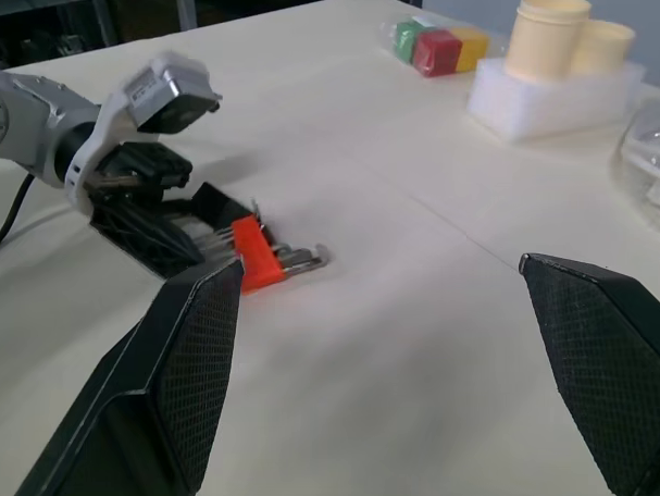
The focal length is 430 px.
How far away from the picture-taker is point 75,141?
0.271 metres

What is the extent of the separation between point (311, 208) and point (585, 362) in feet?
0.929

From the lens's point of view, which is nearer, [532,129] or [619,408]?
[619,408]

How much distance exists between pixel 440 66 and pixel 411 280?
36.0 cm

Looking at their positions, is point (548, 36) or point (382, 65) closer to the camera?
point (548, 36)

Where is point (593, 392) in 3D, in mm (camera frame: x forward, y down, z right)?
(76, 25, 46)

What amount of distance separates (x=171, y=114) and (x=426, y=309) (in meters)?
0.197

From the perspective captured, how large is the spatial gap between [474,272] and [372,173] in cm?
14.0

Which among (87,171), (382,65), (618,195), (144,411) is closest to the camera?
(144,411)

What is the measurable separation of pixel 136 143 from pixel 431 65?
0.400m

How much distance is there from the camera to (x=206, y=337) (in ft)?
0.246

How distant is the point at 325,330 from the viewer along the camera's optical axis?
0.863ft

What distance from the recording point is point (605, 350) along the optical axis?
0.072 metres

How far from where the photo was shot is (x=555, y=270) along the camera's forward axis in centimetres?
8.9

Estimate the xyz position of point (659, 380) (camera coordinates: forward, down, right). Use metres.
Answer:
(0.062, 0.019, 0.047)

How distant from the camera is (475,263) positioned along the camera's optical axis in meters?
0.309

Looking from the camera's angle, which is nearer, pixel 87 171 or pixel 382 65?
pixel 87 171

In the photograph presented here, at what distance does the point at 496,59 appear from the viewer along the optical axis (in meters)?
0.430

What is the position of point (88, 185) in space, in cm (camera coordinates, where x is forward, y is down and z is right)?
(25.9, -3.8, -14.7)

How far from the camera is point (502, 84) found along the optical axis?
0.416 m

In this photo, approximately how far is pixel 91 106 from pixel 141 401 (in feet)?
0.986

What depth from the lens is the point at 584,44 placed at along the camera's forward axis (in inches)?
16.21

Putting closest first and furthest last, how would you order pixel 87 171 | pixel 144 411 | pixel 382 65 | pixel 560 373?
pixel 144 411
pixel 560 373
pixel 87 171
pixel 382 65
